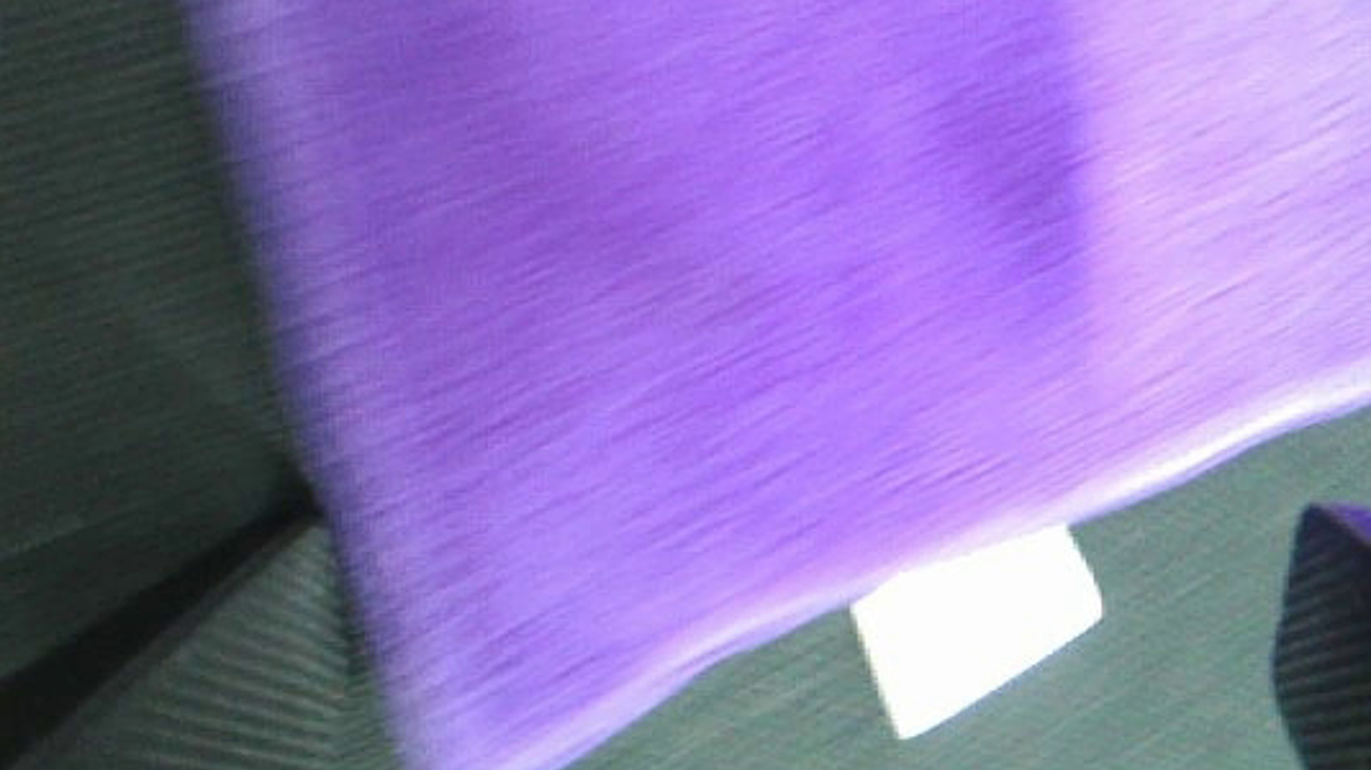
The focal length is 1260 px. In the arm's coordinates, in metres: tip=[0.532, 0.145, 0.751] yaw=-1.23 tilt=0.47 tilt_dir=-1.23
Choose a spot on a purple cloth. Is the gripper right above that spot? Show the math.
Purple cloth: at (825, 147)
Going straight down, the gripper lands at: (729, 506)
Error right in the image ≈ 0.011 m
Error up in the image ≈ 0.039 m
Image right, in the arm's axes = (cos(yaw), sin(yaw)) = (cos(-1.23), sin(-1.23)) = (0.334, -0.942)
Image up, in the arm's axes = (-sin(yaw), cos(yaw)) = (0.942, 0.334)
Move = error right × image right + error up × image up = 0.011 × (0.334, -0.942) + 0.039 × (0.942, 0.334) = (0.040, 0.003) m
Target = tip + move = (0.532, 0.145) + (0.040, 0.003) = (0.572, 0.148) m
Length of the move = √(0.040² + 0.003²) = 0.040 m
Lined up (within 0.02 m)? 0.040 ≥ 0.02, so no
